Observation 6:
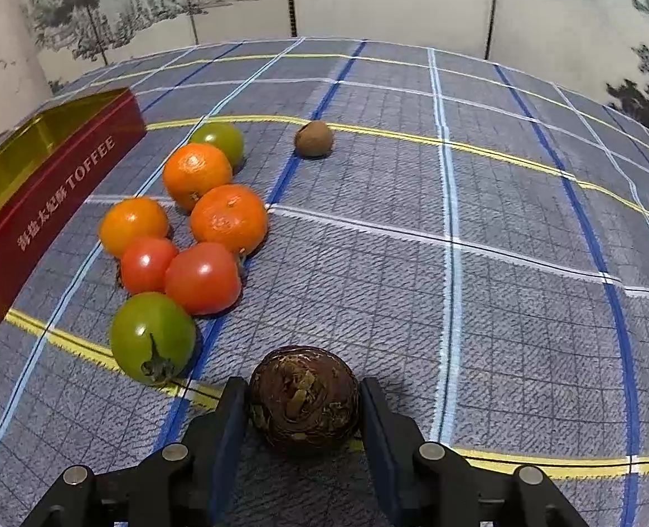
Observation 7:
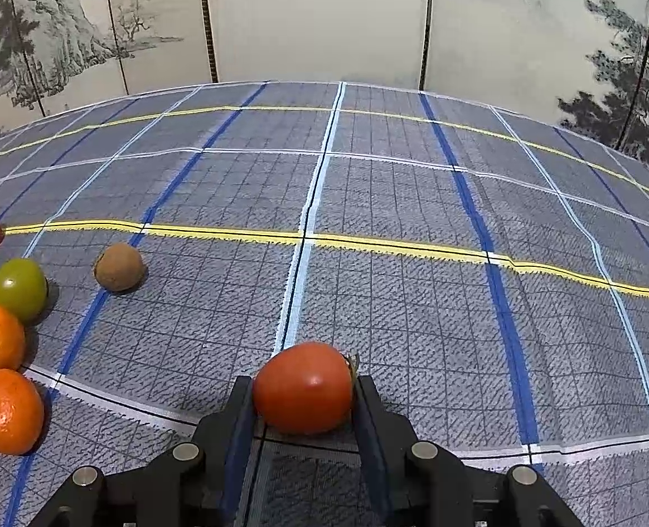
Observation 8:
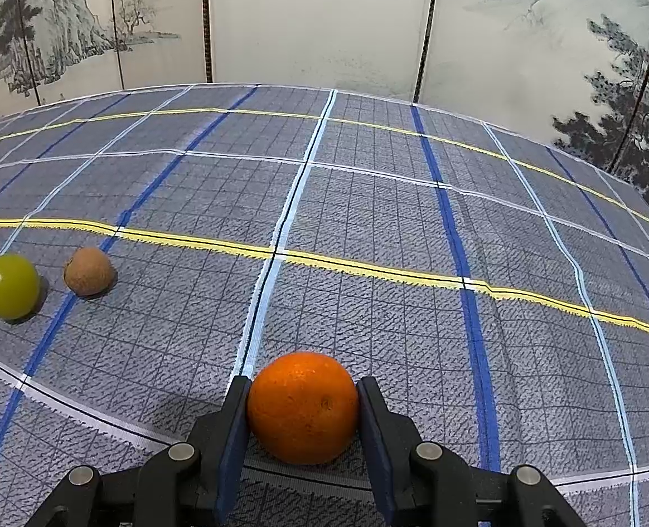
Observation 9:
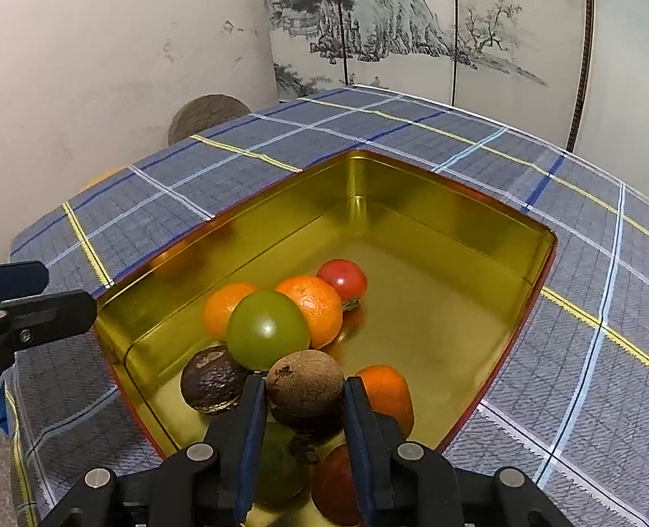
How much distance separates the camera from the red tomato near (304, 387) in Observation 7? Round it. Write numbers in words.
ten centimetres
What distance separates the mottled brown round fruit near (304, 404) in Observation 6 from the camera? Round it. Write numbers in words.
ten centimetres
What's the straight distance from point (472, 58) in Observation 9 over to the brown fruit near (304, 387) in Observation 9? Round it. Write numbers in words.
one hundred twelve centimetres
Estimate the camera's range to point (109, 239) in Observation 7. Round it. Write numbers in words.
nineteen centimetres
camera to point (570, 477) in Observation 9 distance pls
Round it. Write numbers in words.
twelve centimetres
